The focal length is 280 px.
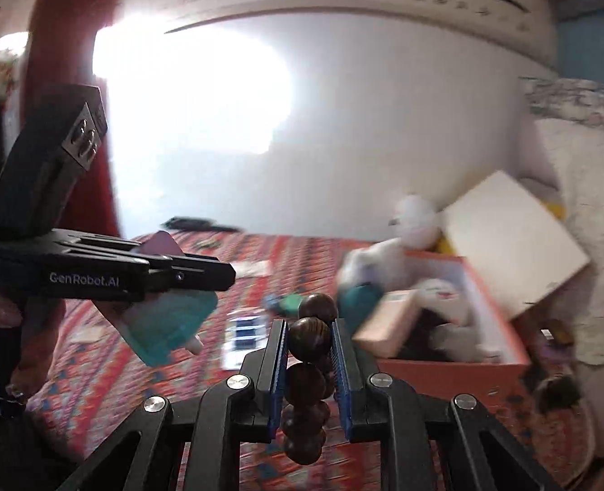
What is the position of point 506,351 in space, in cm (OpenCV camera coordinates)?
(34.4, 17.5, 35.0)

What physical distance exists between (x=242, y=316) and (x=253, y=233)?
54.5 cm

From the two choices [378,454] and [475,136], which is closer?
[378,454]

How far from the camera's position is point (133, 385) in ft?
1.228

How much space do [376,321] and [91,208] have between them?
174.7 cm

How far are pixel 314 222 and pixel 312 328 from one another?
0.930 m

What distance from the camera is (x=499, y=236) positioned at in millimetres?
671

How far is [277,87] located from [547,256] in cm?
97.9

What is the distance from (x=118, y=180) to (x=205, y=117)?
1.700ft

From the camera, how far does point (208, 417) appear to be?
5.9 cm

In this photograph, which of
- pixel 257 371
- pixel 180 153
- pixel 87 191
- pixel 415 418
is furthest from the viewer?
pixel 87 191

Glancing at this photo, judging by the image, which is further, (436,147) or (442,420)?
(436,147)

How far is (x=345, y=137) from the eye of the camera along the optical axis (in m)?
0.907

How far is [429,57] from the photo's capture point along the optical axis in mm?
745

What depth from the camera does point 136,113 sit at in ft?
3.017

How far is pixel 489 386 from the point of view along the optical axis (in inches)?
12.34

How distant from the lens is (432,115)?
0.834 meters

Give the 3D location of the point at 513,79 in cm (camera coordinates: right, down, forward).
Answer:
(82.0, -66.9, 70.4)

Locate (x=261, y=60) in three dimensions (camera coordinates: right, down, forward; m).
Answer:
(-0.147, -0.658, 0.822)

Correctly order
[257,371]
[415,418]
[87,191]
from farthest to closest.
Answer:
[87,191] > [257,371] > [415,418]

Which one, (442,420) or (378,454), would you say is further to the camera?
(378,454)

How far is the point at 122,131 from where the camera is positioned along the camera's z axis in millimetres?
951

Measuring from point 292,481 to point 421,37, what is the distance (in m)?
1.219
